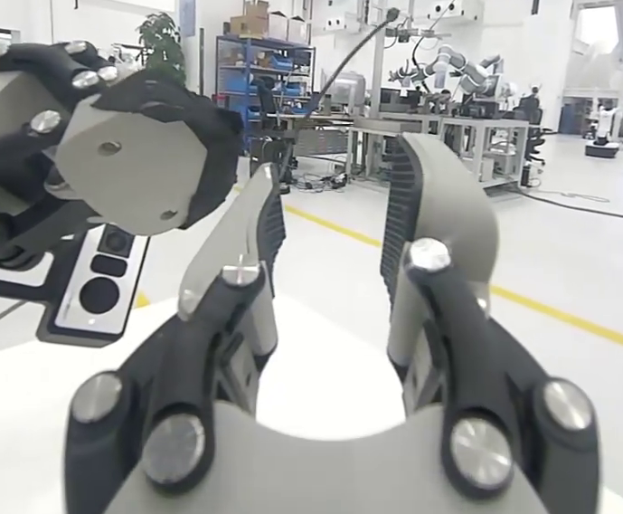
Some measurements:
Give me the depth of the spot at pixel (x=553, y=113). Measure in m. Just the number.
5.2
dist the spot at pixel (x=114, y=169) to the spot at pixel (x=553, y=113)? Measure in m. Just the number.
6.5
Calculate the distance from the spot at pixel (x=533, y=118) to the spot at pixel (x=205, y=111). Measure in m. Just the number.
4.9
Which one is less deep in the scene, the spot at pixel (x=114, y=169) or the spot at pixel (x=268, y=110)?
spot at pixel (x=114, y=169)
